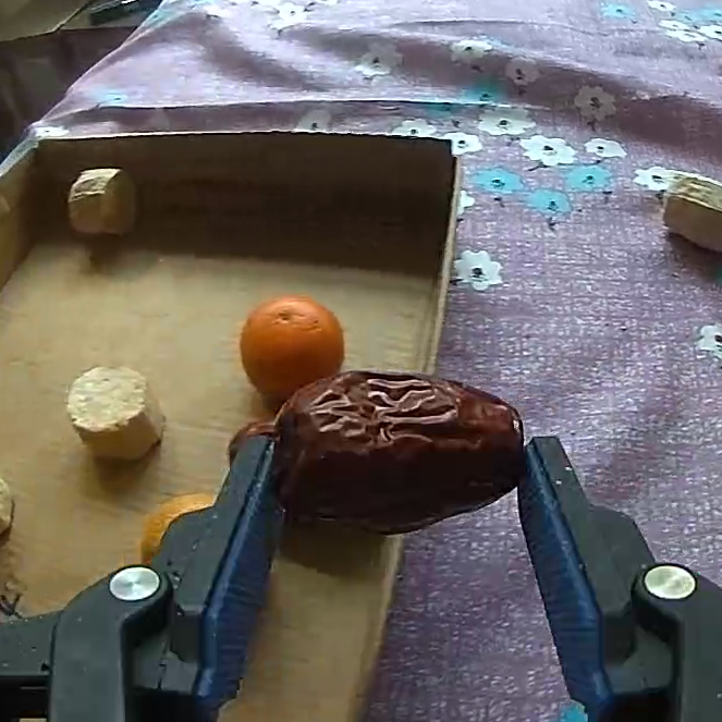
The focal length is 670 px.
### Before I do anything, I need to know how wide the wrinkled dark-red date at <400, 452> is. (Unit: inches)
approximately 1.1in

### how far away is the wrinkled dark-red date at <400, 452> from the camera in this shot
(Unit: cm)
approximately 10.3cm

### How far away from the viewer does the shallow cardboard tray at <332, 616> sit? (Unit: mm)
approximately 165mm

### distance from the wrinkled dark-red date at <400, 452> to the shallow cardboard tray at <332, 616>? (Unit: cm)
approximately 9.1cm

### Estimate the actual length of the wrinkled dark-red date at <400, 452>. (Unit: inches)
approximately 1.6in

